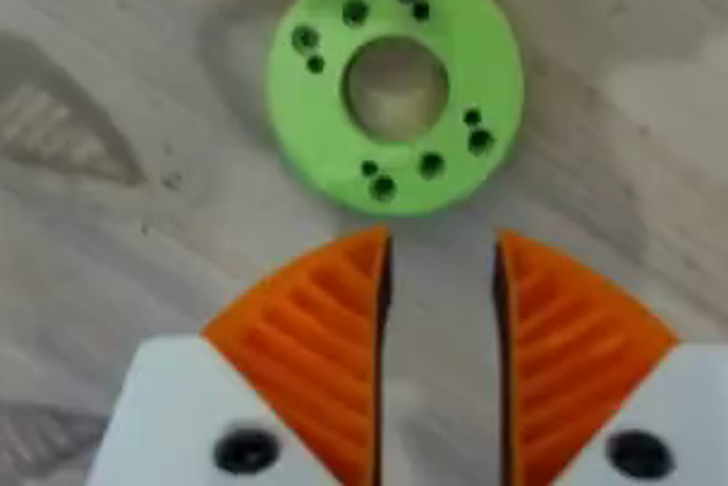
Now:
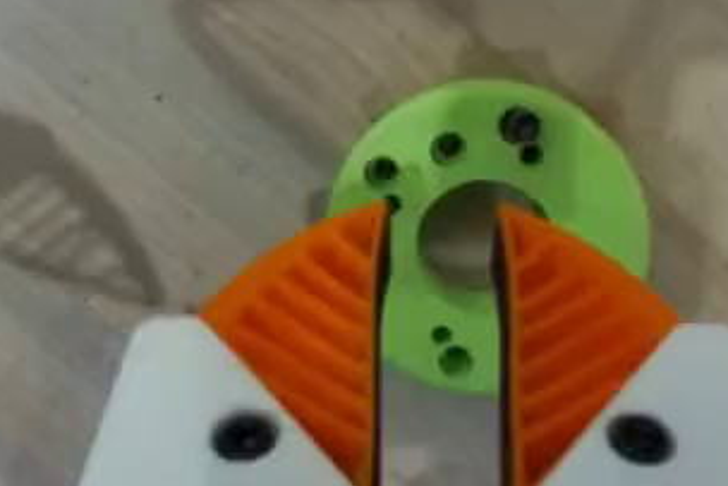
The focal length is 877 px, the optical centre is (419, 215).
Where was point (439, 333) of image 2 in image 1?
[367, 167]
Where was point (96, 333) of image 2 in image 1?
[92, 213]
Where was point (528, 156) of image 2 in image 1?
[418, 12]
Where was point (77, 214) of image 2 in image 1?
[65, 111]
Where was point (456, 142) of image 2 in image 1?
[361, 7]
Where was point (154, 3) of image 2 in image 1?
out of view
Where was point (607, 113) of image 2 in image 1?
out of view
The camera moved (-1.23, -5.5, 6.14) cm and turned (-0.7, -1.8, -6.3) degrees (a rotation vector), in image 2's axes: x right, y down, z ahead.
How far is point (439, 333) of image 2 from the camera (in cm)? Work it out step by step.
In image 1: (367, 167)
Lens distortion: small
Corrected for the turn = (367, 167) rotated by (0.7, 1.8, 6.3) degrees = (401, 152)
Parallax in y = 152 - 333 = -181 px
Pixels from centre = 152 - 215 = -63 px
Depth = (focal length × move down - pixels from centre × move ahead) / parallax = (877 × (-5.5) - (-63) × 6.14) / (-181) = (-4823.5 - (-386.82)) / (-181) = -4436.68 / (-181) = 24.5 cm
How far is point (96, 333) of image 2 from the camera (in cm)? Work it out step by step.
In image 1: (92, 213)
Lens distortion: small
Corrected for the turn = (92, 213) rotated by (0.7, 1.8, 6.3) degrees = (126, 168)
Parallax in y = 168 - 333 = -165 px
Pixels from centre = 168 - 215 = -47 px
Depth = (focal length × move down - pixels from centre × move ahead) / parallax = (877 × (-5.5) - (-47) × 6.14) / (-165) = (-4823.5 - (-288.58)) / (-165) = -4534.92 / (-165) = 27.5 cm
